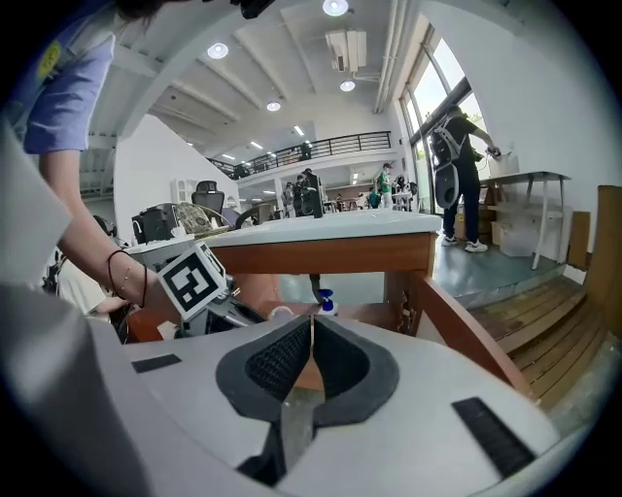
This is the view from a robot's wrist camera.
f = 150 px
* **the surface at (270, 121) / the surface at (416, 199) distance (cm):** 690
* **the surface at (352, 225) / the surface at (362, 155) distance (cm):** 643
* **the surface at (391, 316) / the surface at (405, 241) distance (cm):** 35
